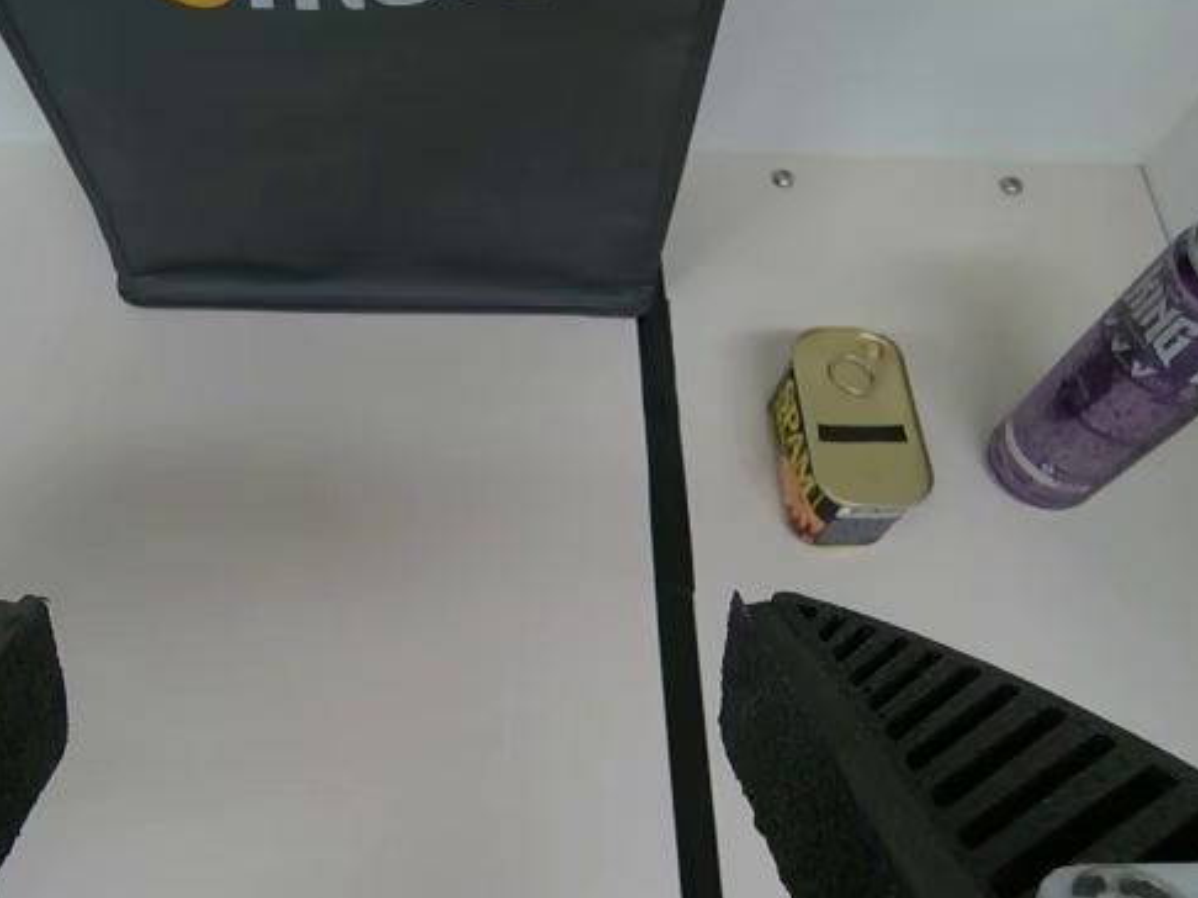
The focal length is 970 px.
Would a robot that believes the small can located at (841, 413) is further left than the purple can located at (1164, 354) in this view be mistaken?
no
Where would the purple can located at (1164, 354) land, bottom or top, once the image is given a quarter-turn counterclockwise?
top
